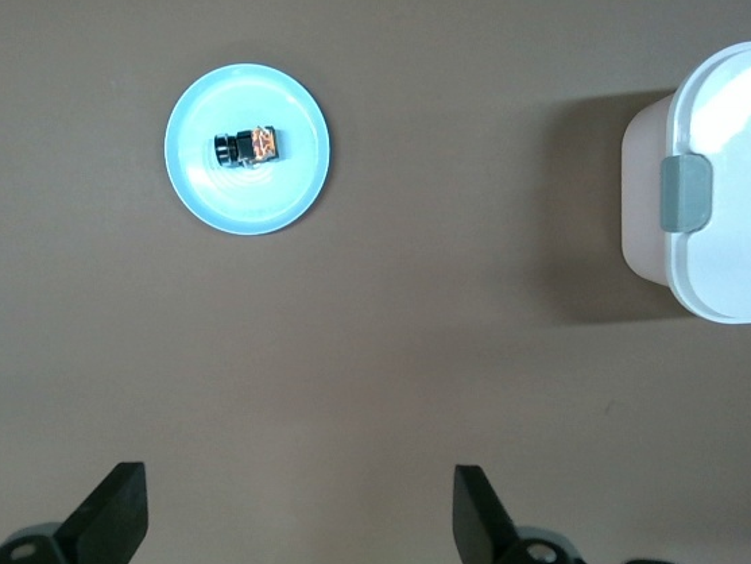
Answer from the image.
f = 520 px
the light blue plate @ (231, 100) width (centimetres) = 18.5
the light blue plate @ (231, 100) depth estimate (centimetres) = 58.3
